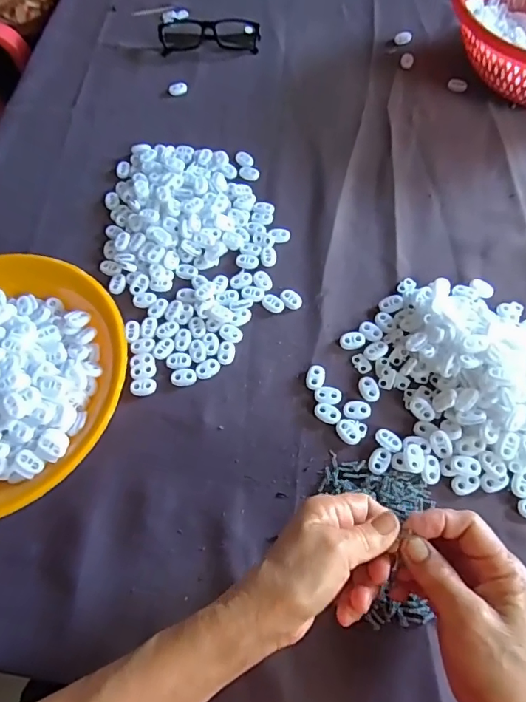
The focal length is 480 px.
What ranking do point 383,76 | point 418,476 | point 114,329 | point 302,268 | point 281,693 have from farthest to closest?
point 383,76, point 302,268, point 114,329, point 418,476, point 281,693

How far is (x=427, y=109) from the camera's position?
0.578 m

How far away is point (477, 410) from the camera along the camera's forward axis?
1.259 feet

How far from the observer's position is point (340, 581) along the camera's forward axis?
0.897 ft

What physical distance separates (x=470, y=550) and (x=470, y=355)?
0.532 ft

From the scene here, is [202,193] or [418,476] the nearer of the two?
[418,476]

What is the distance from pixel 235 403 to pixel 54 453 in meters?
0.149

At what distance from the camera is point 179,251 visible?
486mm

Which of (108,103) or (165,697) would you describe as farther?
(108,103)

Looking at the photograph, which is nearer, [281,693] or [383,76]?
[281,693]

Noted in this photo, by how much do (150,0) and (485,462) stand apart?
2.604 feet

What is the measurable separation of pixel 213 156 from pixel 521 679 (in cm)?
52.8

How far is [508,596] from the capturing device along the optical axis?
27.1 cm

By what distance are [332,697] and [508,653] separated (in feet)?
0.429

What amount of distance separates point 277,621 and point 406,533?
9.7 cm

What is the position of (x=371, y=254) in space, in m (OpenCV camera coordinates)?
(0.109, -0.097, 0.479)

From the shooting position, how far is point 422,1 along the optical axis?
679 millimetres

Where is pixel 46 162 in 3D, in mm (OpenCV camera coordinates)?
(-256, -222, 563)

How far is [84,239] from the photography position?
20.04 inches

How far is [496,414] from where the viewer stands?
1.245 feet

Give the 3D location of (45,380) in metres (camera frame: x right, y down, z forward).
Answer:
(-0.177, 0.024, 0.389)

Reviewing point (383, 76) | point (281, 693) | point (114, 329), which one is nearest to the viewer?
point (281, 693)

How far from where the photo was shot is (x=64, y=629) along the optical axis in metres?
0.347
